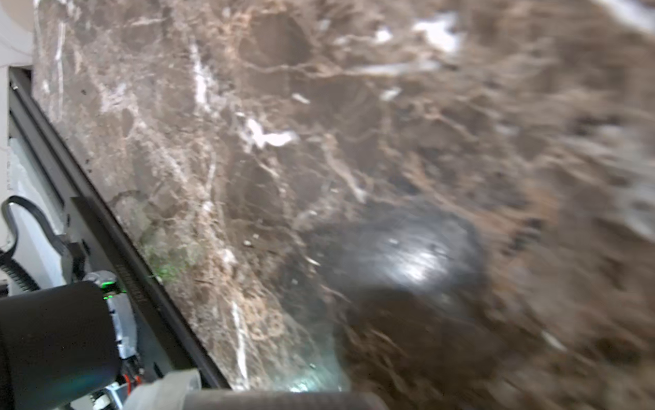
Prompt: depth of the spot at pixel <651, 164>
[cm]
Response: Close to 7.3 cm.

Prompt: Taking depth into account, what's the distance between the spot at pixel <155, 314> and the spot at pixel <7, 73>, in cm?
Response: Around 34.1 cm, point to point.

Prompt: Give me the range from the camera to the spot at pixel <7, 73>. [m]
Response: Estimated at 0.353 m.

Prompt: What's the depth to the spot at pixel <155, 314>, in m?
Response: About 0.194 m.

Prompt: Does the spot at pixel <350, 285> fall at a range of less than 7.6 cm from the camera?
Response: no

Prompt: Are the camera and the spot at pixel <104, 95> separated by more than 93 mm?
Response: yes

